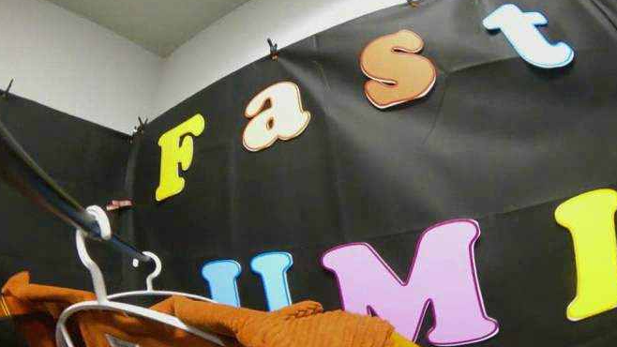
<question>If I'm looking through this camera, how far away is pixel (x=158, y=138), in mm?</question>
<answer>I'd estimate 1154 millimetres.</answer>
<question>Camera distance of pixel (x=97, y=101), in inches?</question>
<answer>It's roughly 60.3 inches from the lens.</answer>
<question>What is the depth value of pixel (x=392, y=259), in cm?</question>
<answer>It's roughly 54.4 centimetres from the lens.</answer>
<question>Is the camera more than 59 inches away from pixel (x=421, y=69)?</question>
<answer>no</answer>
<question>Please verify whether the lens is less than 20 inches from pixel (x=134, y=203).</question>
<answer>no</answer>
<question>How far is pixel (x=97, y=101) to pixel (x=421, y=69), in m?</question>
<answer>It comes to 1.888 metres.</answer>
